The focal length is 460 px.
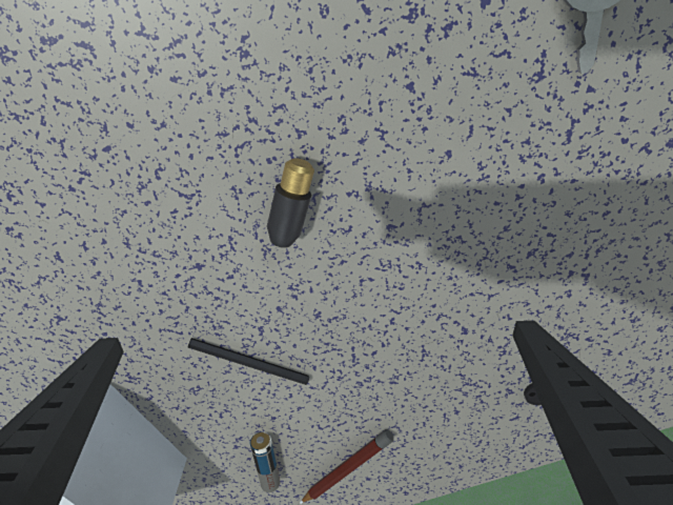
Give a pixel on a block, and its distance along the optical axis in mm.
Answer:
(124, 460), 278 mm

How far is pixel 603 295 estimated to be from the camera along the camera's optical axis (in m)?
0.25

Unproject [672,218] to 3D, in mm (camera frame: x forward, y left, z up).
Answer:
(222, -163, 17)

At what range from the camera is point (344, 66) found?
186 millimetres

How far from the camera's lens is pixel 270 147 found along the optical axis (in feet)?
0.67

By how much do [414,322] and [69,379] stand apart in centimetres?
19.6

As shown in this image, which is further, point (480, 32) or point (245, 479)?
point (245, 479)

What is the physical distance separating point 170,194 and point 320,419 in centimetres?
17.8

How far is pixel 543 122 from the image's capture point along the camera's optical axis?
0.20m

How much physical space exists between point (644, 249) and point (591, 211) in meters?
0.04

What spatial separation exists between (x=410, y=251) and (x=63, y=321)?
0.657 feet

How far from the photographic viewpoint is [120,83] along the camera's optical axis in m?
0.19

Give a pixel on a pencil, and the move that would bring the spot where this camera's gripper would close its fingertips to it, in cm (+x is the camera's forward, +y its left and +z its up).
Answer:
(349,465), offset (22.0, -1.3, -13.1)

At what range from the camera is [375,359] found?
0.901ft

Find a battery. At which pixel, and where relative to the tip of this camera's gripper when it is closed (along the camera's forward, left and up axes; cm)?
[265,462], offset (20.8, 4.4, -12.3)

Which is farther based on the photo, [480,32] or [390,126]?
[390,126]

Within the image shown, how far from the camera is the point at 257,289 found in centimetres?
24.8

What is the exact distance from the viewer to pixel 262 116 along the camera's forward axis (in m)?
0.20

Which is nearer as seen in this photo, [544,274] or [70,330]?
[544,274]

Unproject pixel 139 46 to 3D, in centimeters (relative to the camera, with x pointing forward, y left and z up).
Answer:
(18.3, 7.9, 8.2)

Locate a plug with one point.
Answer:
(290, 203)
